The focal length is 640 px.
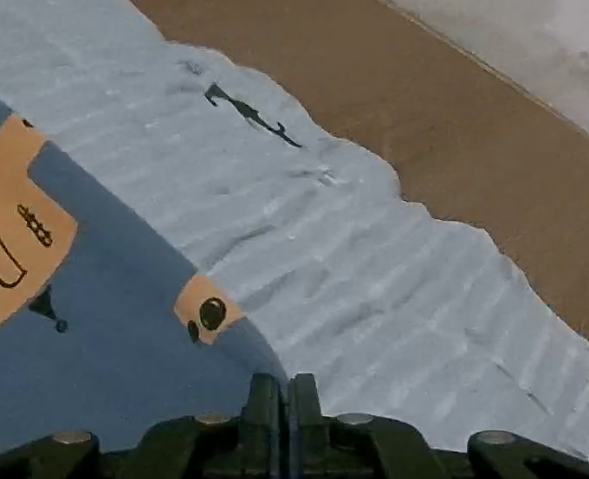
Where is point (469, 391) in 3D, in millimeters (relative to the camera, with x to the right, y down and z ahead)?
(78, 67, 276)

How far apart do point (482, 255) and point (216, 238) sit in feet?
0.59

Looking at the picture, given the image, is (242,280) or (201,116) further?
(201,116)

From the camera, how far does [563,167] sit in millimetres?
813

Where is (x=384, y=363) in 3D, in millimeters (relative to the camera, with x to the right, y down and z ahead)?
(39, 54, 276)

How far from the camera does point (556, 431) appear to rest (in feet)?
0.90

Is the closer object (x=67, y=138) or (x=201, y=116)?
(x=67, y=138)

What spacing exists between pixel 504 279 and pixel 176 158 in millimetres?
208

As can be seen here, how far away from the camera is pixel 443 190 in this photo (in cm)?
60.6

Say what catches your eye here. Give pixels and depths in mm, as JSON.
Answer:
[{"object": "blanket", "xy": [363, 263], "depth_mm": 332}]

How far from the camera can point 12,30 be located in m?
0.39

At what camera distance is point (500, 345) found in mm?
310

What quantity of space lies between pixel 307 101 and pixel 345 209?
28.4cm

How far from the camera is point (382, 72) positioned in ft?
2.58

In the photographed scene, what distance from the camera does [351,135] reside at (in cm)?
61.2

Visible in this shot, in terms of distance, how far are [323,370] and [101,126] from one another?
18.6 cm

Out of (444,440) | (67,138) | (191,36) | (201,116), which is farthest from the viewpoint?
(191,36)

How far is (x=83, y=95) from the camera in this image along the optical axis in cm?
36.2
